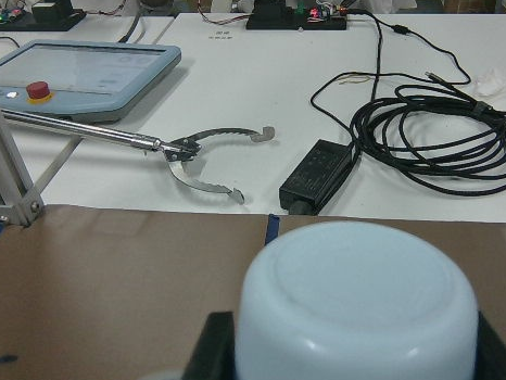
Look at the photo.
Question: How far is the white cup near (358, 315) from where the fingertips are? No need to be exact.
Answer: I estimate 5cm.

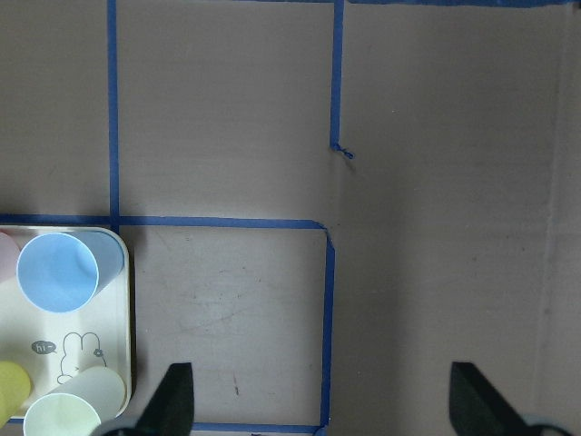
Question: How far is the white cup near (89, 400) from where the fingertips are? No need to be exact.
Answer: I estimate 35cm.

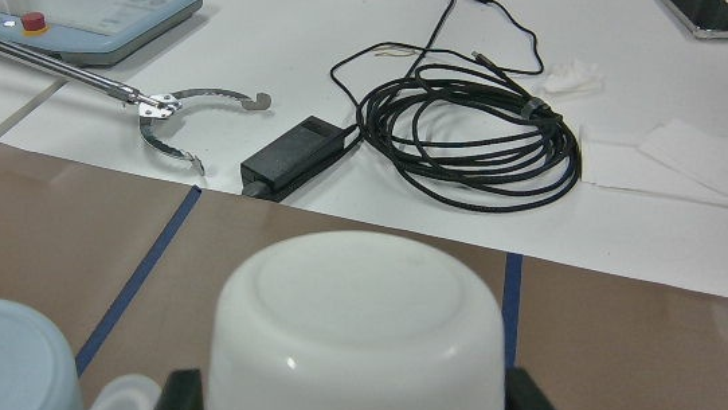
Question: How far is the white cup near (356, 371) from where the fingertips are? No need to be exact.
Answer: I estimate 6cm.

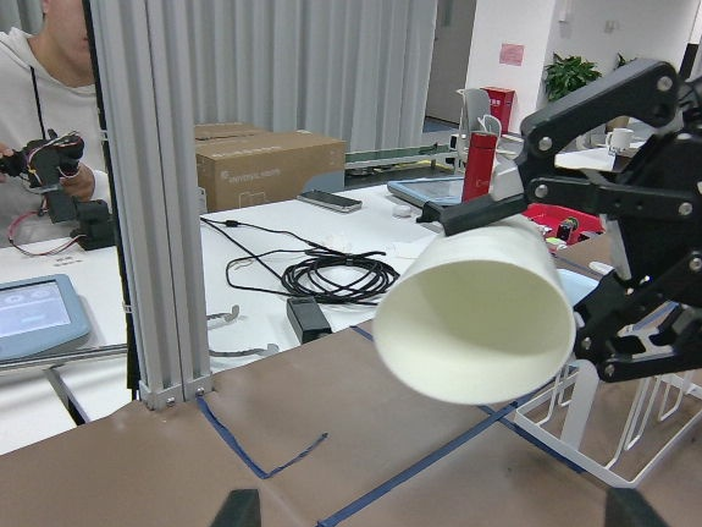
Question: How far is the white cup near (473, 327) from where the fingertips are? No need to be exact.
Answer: I estimate 14cm.

